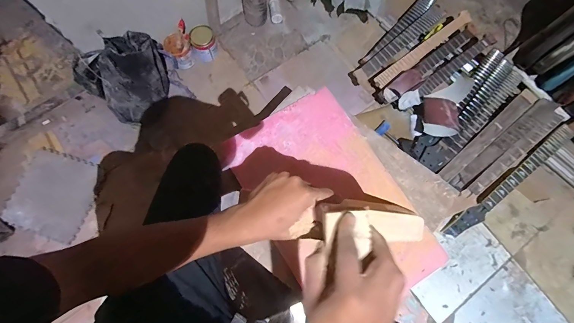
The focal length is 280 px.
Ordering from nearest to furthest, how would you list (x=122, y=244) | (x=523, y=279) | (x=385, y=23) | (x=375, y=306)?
1. (x=375, y=306)
2. (x=122, y=244)
3. (x=523, y=279)
4. (x=385, y=23)

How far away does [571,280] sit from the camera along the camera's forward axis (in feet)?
3.404

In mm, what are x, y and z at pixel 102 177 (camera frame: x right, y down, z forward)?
(-732, 64, 1110)

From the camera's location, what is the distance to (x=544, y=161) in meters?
1.086

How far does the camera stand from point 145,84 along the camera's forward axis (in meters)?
1.040

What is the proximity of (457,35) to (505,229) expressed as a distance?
82.0 cm

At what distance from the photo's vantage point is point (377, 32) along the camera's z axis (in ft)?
4.263

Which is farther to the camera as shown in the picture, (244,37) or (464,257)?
(244,37)

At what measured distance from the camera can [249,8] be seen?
119.5 cm

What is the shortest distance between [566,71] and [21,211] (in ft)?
7.011

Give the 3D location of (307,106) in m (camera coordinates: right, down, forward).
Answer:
(0.055, -0.149, 0.758)

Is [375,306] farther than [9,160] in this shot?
No

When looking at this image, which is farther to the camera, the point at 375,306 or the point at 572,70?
the point at 572,70

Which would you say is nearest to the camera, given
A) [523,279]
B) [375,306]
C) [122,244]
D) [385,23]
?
[375,306]

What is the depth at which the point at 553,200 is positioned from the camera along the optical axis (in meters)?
1.117

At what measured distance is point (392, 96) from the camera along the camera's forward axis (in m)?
1.123

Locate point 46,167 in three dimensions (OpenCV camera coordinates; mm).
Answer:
(-927, 23, 1079)

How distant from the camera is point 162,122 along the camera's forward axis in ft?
3.779

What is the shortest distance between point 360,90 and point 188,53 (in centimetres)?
74.9

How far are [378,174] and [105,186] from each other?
100.6 cm

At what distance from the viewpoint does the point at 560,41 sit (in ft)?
3.411

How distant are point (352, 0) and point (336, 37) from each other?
165mm

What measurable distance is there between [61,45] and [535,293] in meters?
2.143
